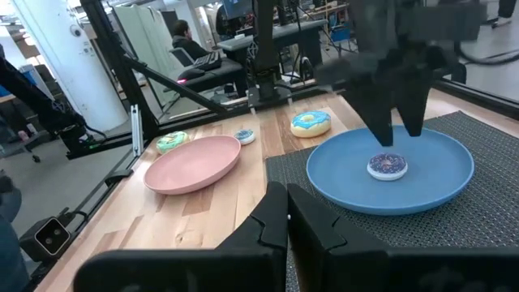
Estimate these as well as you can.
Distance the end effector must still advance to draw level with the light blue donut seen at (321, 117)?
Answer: 16.6 inches
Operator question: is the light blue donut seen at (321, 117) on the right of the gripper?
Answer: Yes
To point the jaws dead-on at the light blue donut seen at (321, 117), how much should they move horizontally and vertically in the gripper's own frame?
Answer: Right 4.2 inches; down 2.7 inches
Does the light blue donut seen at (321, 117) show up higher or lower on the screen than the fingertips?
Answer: Higher
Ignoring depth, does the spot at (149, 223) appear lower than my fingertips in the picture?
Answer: Yes
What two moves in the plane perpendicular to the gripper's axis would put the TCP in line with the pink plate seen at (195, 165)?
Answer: Left 5.7 inches; down 6.3 inches
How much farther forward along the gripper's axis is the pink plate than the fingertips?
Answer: 15.4 inches
